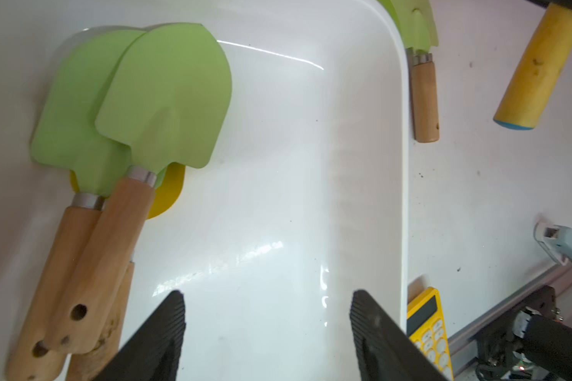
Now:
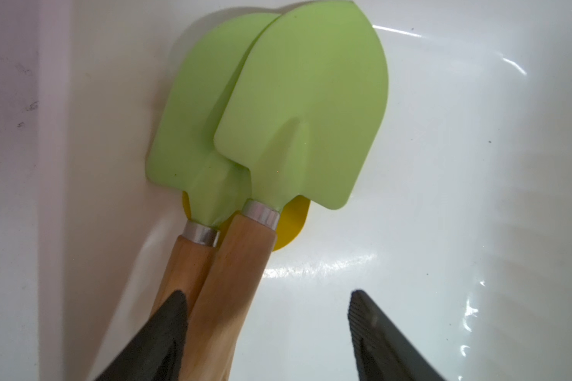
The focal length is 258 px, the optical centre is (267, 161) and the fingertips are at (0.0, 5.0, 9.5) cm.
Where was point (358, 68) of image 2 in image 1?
[206, 67]
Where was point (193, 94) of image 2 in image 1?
[73, 90]
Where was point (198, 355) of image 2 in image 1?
[86, 283]
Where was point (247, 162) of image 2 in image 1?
[127, 140]
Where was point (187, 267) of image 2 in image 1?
[76, 227]
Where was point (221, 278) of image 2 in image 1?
[105, 225]
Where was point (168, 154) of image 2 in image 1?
[52, 138]
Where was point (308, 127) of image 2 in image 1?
[176, 113]
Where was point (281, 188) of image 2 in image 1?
[158, 156]
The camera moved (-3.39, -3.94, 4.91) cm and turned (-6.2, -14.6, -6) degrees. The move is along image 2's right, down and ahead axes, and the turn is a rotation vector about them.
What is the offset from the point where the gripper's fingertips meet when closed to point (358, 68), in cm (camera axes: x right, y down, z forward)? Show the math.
Match in image 1: (206, 67)
Lens distortion: small
With the camera's turn undone = (206, 67) rotated by (6.2, 14.6, 6) degrees = (283, 34)
Shift in x = 283 - 358 = -75 px
Pixels from centre = 283 - 267 = 16 px
Depth = (focal length × move right - pixels from centre × move ahead) / shift = (258 × (-3.39) - 16 × 4.91) / (-75) = (-874.62 - 78.56) / (-75) = -953.18 / (-75) = 12.7 cm
Right of the camera ≈ 4.5 cm
Down from the camera ≈ -4.3 cm
From the fingertips = (right, down, depth) - fingertips = (4.5, -4.3, 12.7) - (0.0, 5.0, 9.5) = (4.5, -9.3, 3.2) cm
Would the fingertips close on that exact spot? no
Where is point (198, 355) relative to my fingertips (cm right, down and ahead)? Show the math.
Match in image 1: (86, 283)
Lens distortion: small
With the camera's turn undone = (86, 283) rotated by (6.2, 14.6, 6) degrees = (167, 224)
Shift in y = 224 - 355 = -131 px
Pixels from centre = 224 - 161 = 63 px
Depth = (focal length × move down - pixels from centre × move ahead) / shift = (258 × (-3.94) - 63 × 4.91) / (-131) = (-1016.52 - 309.33) / (-131) = -1325.85 / (-131) = 10.1 cm
Right of the camera ≈ -2.7 cm
Down from the camera ≈ 7.1 cm
From the fingertips = (right, down, depth) - fingertips = (-2.7, 7.1, 10.1) - (0.0, 5.0, 9.5) = (-2.7, 2.1, 0.6) cm
Would the fingertips close on that exact spot? no
